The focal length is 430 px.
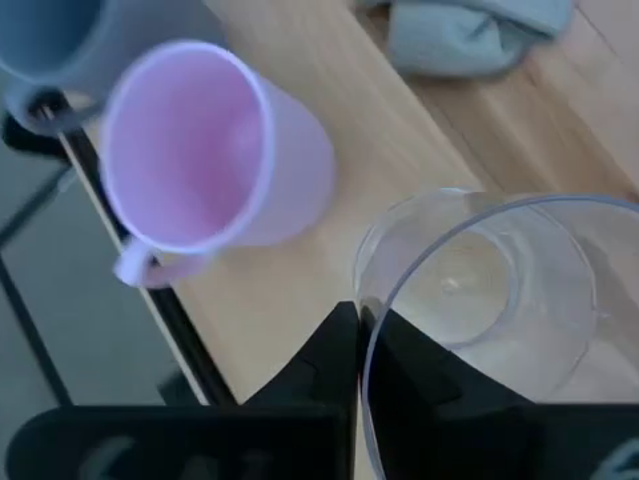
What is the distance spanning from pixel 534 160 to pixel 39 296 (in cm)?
196.2

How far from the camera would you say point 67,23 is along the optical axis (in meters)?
0.228

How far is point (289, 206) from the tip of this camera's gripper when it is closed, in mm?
98

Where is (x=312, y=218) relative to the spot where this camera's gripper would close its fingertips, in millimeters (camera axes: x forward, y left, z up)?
(131, 13, 32)

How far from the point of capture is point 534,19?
322 mm

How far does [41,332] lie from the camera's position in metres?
1.760

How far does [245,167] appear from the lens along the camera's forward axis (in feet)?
0.875

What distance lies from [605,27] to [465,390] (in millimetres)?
374

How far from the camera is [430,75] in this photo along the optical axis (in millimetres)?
367

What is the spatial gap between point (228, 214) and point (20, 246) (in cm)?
196.5

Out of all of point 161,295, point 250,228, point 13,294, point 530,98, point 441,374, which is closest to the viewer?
point 441,374

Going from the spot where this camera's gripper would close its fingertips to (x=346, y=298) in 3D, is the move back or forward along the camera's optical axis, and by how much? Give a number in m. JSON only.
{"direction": "forward", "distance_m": 0.138}

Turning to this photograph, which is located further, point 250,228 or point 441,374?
point 250,228

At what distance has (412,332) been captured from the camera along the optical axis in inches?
3.34

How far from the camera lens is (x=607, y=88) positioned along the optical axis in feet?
1.064

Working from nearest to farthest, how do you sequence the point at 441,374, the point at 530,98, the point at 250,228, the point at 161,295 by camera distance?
the point at 441,374, the point at 250,228, the point at 530,98, the point at 161,295

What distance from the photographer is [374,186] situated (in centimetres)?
24.0

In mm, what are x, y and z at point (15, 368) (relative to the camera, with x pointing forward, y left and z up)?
(1828, 1314, -555)

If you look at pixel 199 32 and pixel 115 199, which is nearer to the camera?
pixel 115 199

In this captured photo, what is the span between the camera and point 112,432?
0.115 ft

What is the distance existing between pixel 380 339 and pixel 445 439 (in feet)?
0.103

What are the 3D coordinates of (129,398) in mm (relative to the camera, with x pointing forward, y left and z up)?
(1595, 711, -591)

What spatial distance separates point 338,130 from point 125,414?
22.8cm

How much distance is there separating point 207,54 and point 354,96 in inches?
3.82

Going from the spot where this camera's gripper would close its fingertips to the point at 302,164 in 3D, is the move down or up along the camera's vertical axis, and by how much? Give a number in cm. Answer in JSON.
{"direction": "up", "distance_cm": 5.4}

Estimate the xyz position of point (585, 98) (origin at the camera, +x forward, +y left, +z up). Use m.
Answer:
(0.330, -0.204, 0.109)

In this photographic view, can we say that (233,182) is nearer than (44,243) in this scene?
Yes
